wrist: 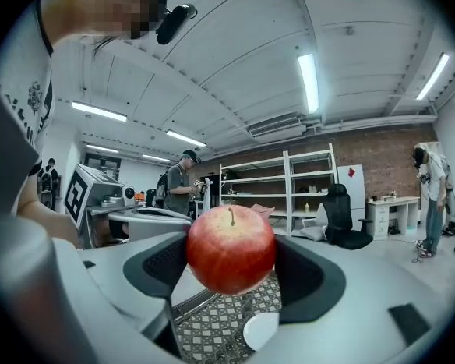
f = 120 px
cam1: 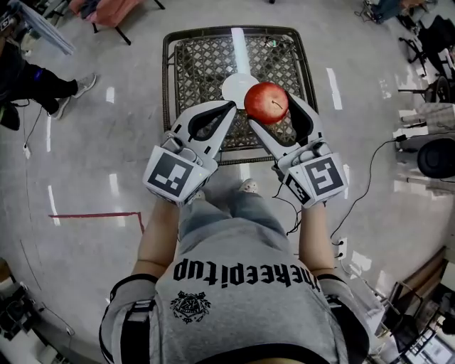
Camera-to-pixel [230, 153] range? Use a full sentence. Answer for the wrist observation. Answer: From the lens, pixel [230, 153] is about 3.67 m away.
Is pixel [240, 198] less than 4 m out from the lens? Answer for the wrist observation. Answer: yes
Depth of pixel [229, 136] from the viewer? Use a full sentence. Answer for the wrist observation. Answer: Pixel [229, 136] sits 2.99 m from the camera.
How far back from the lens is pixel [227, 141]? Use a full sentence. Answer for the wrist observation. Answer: The camera depth at pixel [227, 141] is 3.27 m.
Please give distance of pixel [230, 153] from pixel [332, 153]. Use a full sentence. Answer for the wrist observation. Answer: The Euclidean distance from pixel [230, 153] to pixel [332, 153] measures 2.72 m.
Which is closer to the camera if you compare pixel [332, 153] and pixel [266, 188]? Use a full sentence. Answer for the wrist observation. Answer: Between pixel [332, 153] and pixel [266, 188], the lens is nearest to pixel [332, 153].
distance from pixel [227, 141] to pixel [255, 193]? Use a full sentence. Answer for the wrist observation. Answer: The estimated distance from pixel [255, 193] to pixel [227, 141] is 1.66 m.
